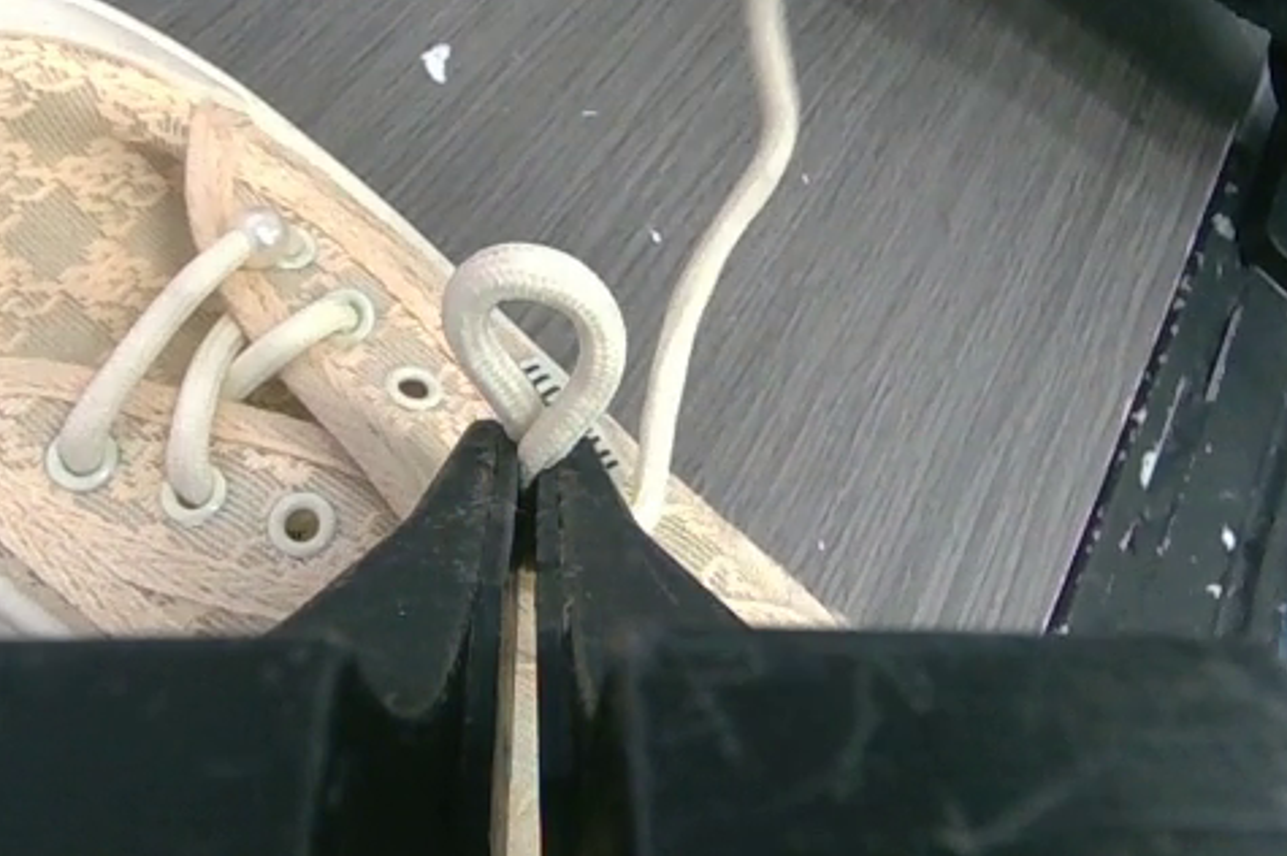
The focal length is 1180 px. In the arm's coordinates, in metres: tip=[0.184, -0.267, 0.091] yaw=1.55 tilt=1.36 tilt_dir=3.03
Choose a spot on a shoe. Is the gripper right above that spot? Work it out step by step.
Shoe: at (28, 307)
Spot straight below the gripper: (521, 453)
Error right in the picture ≈ -0.065 m
Error up in the picture ≈ 0.030 m
Picture right, in the arm's axes = (cos(yaw), sin(yaw)) = (cos(1.55), sin(1.55)) = (0.021, 1.000)
Picture up, in the arm's axes = (-sin(yaw), cos(yaw)) = (-1.000, 0.021)
Move = error right · picture right + error up · picture up = -0.065 · (0.021, 1.000) + 0.030 · (-1.000, 0.021) = (-0.031, -0.064) m
New position = tip + move = (0.184, -0.267) + (-0.031, -0.064) = (0.153, -0.331) m
Length of the move = √((-0.031)² + (-0.064)²) = 0.071 m
Lined up (within 0.02 m)? 0.071 ≥ 0.02, so no
